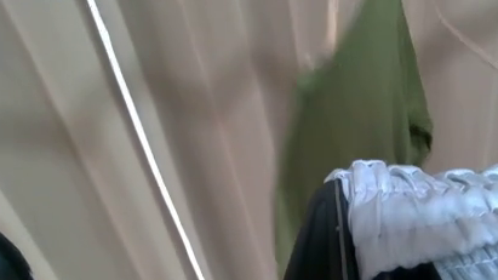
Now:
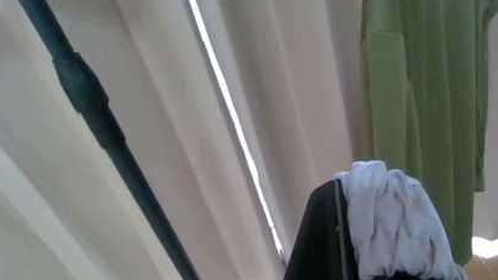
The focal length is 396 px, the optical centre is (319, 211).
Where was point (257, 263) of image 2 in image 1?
out of view
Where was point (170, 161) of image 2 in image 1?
out of view
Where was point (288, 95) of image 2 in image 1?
[238, 222]
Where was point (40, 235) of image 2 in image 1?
out of view
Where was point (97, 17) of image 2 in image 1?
[43, 160]
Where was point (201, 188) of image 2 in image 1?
out of view
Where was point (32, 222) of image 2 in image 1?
out of view
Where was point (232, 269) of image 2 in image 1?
out of view
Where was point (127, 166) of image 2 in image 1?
out of view
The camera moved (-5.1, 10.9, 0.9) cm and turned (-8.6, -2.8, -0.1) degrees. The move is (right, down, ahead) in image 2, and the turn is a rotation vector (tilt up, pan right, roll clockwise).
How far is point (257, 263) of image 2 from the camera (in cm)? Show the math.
Same point in image 1: out of view, so can't triangulate
Depth by eye ≈ 87.4 cm
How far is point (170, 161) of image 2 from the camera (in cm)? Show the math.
Same point in image 1: out of view, so can't triangulate
Depth by eye ≈ 68.2 cm
